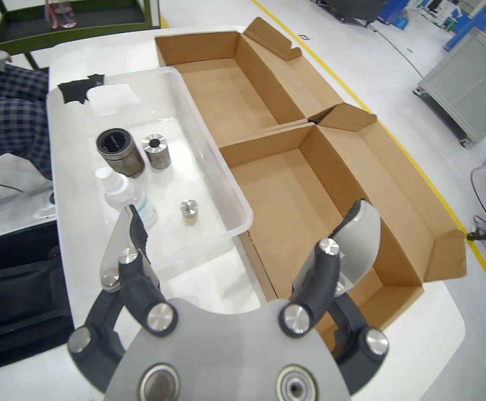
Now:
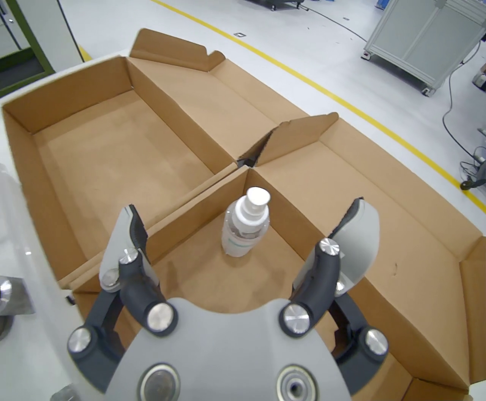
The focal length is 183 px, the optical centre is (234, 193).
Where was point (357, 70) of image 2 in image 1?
[405, 102]
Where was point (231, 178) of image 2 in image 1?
[301, 126]
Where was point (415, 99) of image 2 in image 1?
[452, 146]
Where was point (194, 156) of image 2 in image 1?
[270, 114]
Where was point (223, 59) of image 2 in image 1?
[300, 55]
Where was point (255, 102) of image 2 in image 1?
[317, 93]
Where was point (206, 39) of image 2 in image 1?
hidden
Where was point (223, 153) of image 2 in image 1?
[298, 111]
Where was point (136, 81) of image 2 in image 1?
[240, 52]
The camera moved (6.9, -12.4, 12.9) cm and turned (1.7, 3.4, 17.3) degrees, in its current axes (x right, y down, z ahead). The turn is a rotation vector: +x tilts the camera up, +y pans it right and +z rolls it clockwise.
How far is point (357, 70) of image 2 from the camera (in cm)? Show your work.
Match in image 1: (405, 102)
Lens distortion: too large to triangulate
Depth ≈ 191.0 cm
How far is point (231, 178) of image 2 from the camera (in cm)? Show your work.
Match in image 1: (301, 126)
Lens distortion: small
With the camera's turn undone = (301, 126) rotated by (-1.7, -3.4, -17.3) degrees = (267, 118)
Shift in y = 118 − 178 = -60 px
Pixels from centre = 118 − 193 = -75 px
Depth = (focal length × move down − pixels from centre × move ahead) / shift = (183 × (-12.4) − (-75) × 12.9) / (-60) = (-2269.2 − (-967.5)) / (-60) = -1301.7 / (-60) = 21.7 cm
